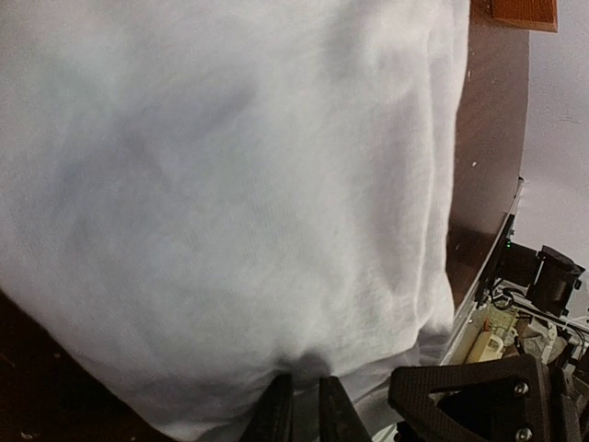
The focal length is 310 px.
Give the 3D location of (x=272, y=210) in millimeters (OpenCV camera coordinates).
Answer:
(-6, -4, 65)

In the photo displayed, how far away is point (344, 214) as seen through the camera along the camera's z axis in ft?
0.262

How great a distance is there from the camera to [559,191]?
50.2 cm

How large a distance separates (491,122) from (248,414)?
0.854ft

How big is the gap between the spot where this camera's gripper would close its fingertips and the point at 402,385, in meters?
0.033

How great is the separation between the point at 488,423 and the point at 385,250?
9.5 cm

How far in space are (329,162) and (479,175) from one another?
197 millimetres

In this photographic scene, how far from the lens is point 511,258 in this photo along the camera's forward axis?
411mm

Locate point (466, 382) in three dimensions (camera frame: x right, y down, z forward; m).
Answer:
(0.063, 0.059, 0.099)

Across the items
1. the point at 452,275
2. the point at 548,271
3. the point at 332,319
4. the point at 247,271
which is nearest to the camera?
the point at 247,271

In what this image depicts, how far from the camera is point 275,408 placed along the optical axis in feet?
0.236

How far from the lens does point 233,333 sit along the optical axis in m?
0.066

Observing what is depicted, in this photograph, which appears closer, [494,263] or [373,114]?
[373,114]

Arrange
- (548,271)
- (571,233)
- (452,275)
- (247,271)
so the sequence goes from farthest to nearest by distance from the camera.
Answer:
(571,233)
(548,271)
(452,275)
(247,271)

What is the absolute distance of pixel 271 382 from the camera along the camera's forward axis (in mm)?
79

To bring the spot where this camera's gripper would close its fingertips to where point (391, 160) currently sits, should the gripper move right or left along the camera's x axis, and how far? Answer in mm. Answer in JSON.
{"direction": "right", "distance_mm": 25}

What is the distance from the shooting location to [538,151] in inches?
19.45

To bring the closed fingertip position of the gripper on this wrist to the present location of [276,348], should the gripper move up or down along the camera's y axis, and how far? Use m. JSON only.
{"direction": "up", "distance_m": 0.022}

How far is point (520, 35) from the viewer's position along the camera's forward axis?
0.887ft

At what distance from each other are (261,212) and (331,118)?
0.028 metres

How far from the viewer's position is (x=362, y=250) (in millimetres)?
87

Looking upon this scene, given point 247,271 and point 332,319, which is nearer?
point 247,271

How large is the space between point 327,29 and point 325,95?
16 millimetres

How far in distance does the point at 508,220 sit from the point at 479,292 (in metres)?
0.160

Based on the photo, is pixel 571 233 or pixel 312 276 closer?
pixel 312 276

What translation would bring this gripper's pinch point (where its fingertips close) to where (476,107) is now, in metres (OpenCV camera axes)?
(0.114, -0.134, 0.079)

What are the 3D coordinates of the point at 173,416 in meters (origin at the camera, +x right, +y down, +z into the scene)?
(-0.033, 0.048, 0.065)
